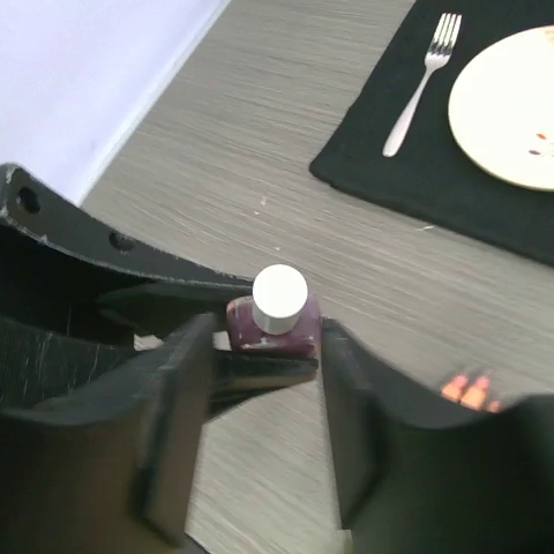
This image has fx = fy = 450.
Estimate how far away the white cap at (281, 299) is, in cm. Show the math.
Physical size ~ 1.5 cm
Edges: (253, 299), (306, 299)
Apparent size = 306 - 253 = 53 px
Distance = focal length * physical size / apparent size = 450 * 1.5 / 53 = 12.7 cm
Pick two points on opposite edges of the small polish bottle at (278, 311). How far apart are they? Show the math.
Physical size ~ 3.4 cm
Edges: (226, 311), (319, 311)
Apparent size = 319 - 226 = 93 px
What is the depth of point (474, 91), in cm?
49.3
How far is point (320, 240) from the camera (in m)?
0.489
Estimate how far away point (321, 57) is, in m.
0.593
